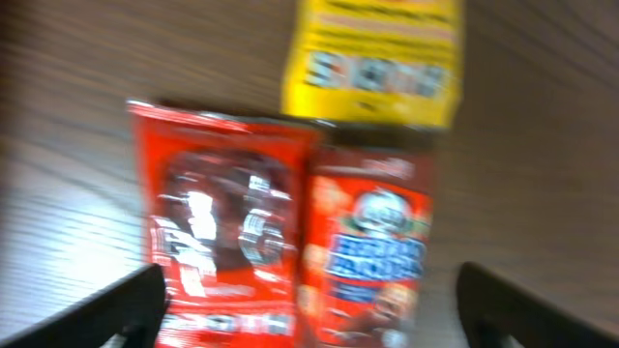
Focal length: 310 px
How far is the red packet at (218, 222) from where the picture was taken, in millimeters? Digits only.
188
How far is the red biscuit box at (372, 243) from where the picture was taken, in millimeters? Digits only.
192
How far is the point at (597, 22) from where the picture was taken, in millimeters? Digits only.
236
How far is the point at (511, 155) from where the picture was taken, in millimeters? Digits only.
243
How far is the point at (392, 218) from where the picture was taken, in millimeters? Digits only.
192
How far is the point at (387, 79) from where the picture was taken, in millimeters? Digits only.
195
